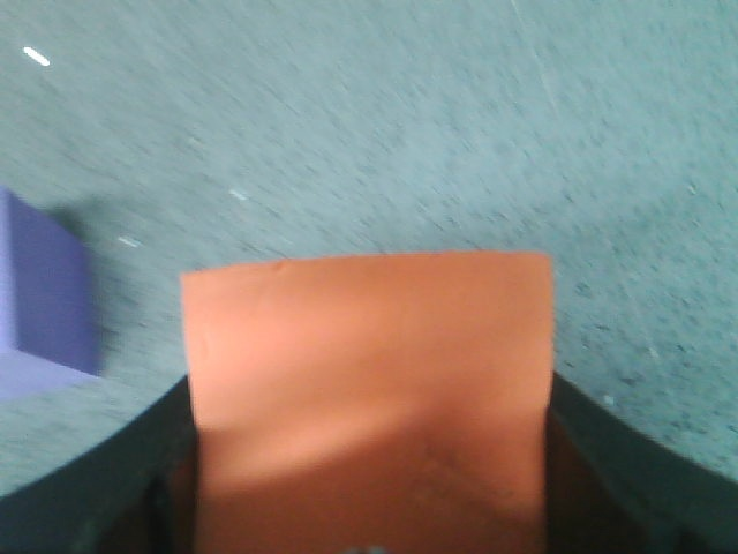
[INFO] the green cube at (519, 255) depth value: no green cube in this image
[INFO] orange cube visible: yes
